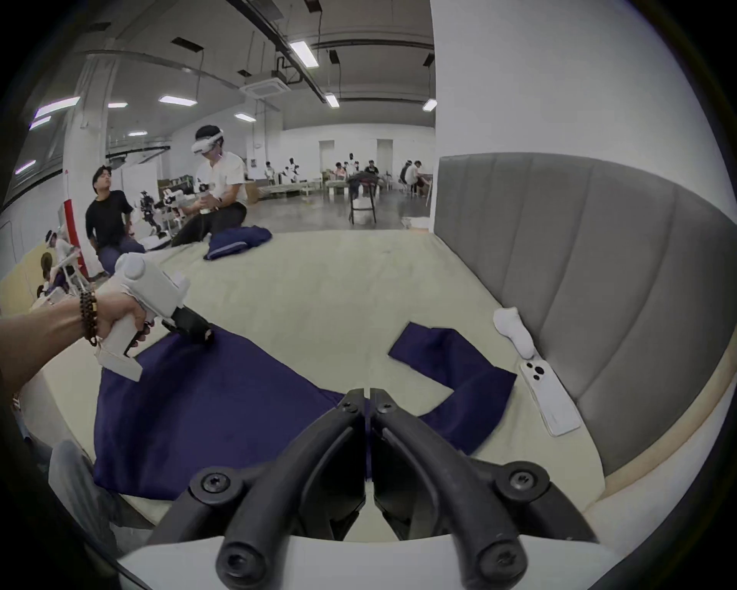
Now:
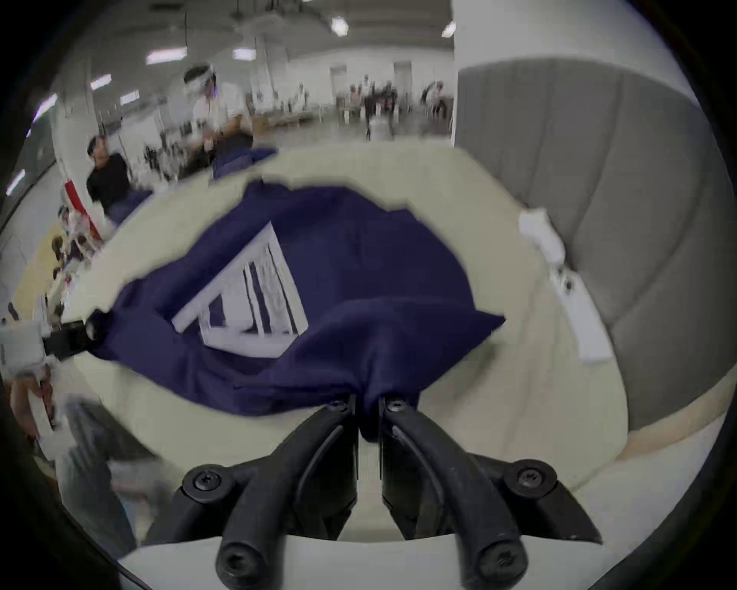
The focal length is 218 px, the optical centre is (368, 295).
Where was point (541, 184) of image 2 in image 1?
[512, 279]
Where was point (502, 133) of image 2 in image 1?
[477, 229]
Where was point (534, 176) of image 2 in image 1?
[506, 271]
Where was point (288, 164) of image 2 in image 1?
[285, 257]
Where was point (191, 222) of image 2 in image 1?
hidden
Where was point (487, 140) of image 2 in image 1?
[464, 233]
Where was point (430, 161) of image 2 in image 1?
[414, 261]
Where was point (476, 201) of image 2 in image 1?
[456, 303]
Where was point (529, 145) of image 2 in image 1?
[502, 242]
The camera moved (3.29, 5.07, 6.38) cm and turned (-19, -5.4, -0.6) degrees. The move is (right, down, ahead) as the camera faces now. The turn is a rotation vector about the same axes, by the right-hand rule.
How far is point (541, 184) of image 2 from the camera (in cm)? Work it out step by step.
Same point in image 1: (512, 279)
Lens distortion: too large to triangulate
Depth by eye ≈ 31.2 cm
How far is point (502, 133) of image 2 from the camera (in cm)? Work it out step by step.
Same point in image 1: (477, 229)
Lens distortion: too large to triangulate
Depth by eye ≈ 39.8 cm
